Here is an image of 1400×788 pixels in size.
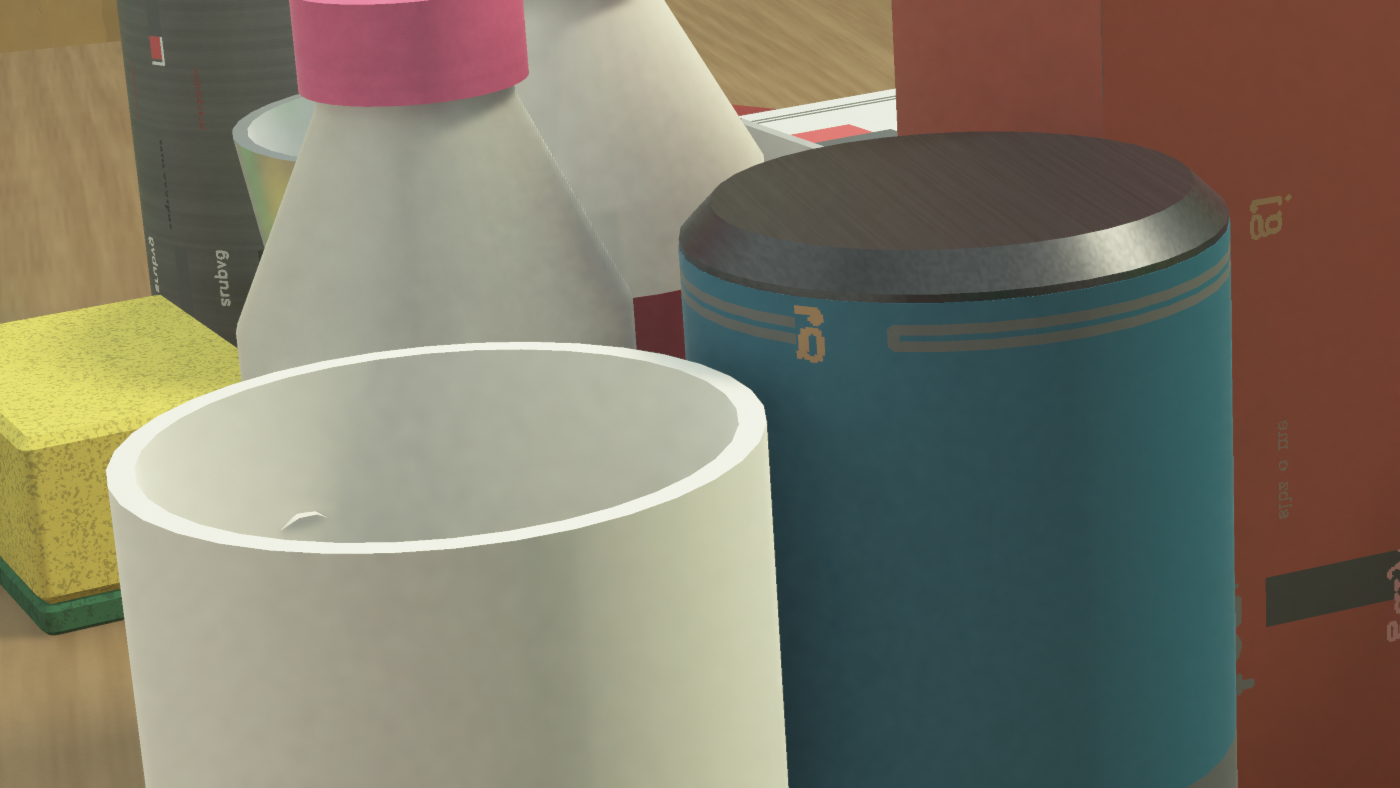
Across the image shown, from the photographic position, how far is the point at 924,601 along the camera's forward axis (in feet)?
1.18

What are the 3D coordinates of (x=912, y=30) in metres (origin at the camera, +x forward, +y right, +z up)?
(0.458, 0.031, 0.053)

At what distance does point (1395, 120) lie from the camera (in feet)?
1.39

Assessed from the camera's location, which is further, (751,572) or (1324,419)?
(1324,419)

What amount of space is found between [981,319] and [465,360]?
64 mm

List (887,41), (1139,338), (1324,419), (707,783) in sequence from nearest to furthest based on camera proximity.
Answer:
1. (707,783)
2. (1139,338)
3. (1324,419)
4. (887,41)

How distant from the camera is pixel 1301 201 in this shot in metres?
0.42

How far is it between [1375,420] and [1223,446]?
6.8 cm

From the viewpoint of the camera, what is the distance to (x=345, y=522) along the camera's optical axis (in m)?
0.38

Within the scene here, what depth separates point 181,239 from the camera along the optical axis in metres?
0.71

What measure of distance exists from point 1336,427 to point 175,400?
9.86 inches

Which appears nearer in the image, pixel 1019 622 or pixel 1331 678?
pixel 1019 622

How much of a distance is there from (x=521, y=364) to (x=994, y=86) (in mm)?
95

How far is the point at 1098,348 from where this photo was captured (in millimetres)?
354

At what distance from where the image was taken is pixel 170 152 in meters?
0.70

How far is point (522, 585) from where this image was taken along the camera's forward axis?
0.31 m

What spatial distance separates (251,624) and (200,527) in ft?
0.04

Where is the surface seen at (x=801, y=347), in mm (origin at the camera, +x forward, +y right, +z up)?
(357, 11, 5)

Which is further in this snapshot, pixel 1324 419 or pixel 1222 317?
pixel 1324 419

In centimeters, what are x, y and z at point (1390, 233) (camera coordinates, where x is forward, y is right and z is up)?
(42.8, 9.4, 2.2)

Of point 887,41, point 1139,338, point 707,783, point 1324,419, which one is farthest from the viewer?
point 887,41

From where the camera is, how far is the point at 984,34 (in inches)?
17.15

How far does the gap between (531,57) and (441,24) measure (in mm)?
86
